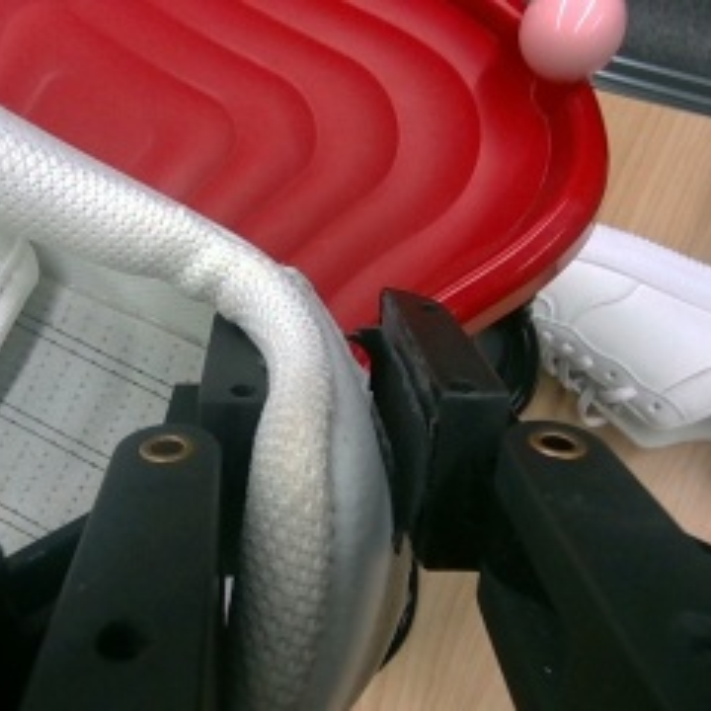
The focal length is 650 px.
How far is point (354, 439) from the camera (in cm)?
8.6
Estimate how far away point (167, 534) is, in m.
0.06
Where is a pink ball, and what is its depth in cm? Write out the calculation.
Position in the image: (570, 37)
Opposite edges: (519, 41), (620, 41)
Size in the image = 620 - 519 = 101 px
Actual size ≈ 3.0 cm
Distance = focal length * actual size / size in the image = 650 * 3.0 / 101 = 19.3 cm
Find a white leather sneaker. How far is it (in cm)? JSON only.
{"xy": [697, 354], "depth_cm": 38.8}
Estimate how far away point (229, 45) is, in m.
0.22
